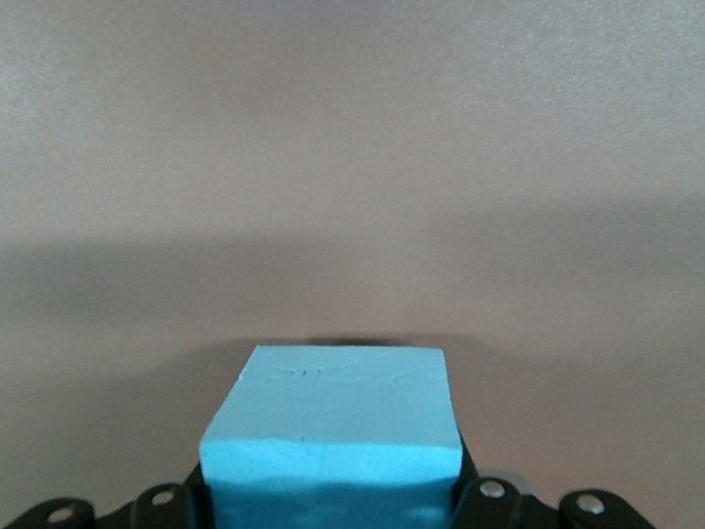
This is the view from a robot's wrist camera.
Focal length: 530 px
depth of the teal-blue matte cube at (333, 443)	116 millimeters
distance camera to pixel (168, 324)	207 millimeters
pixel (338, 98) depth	183 millimeters
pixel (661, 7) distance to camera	169 millimeters
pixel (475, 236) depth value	191 millimeters
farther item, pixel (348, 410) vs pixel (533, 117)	pixel (533, 117)
